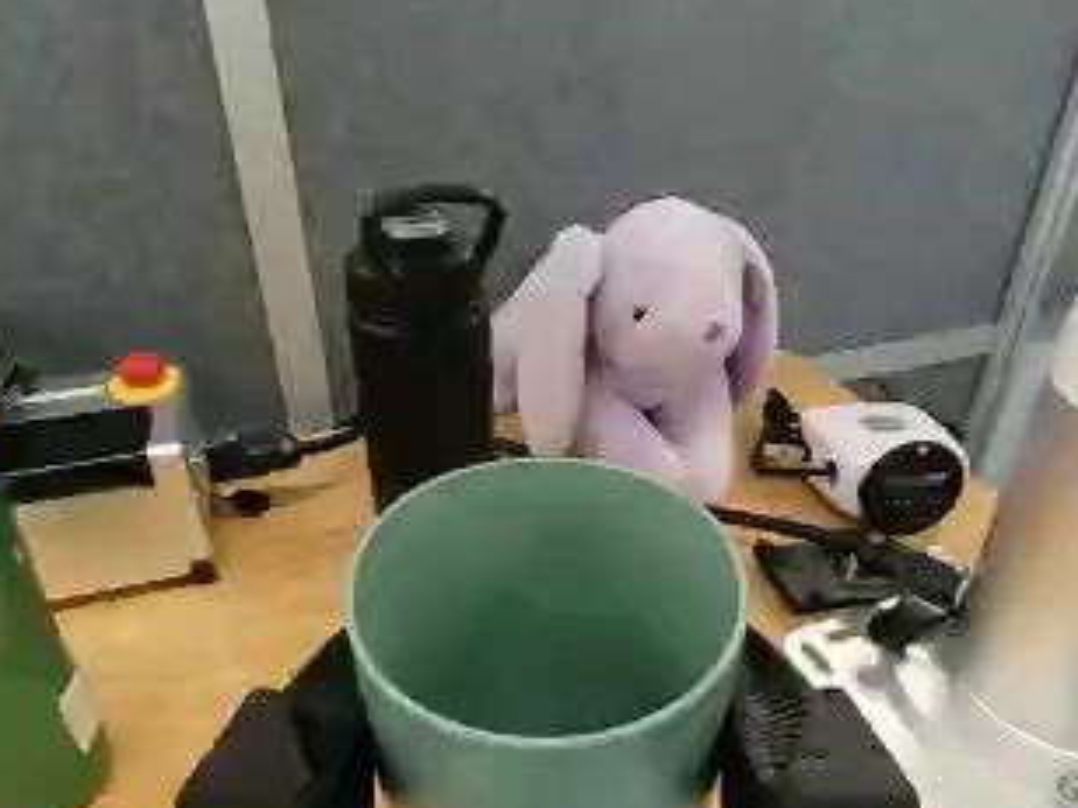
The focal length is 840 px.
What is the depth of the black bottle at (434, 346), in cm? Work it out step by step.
Actual span ≈ 6.8 cm
Endpoints: (348, 343), (488, 349)
Apparent span = √((488 - 348)² + (349 - 343)²) = 140 px
Distance from the camera = focal length × actual span / apparent span = 840 × 6.8 / 140 = 40.8 cm
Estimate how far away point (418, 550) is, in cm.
17.6
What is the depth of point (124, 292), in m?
0.640
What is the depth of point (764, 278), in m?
0.609
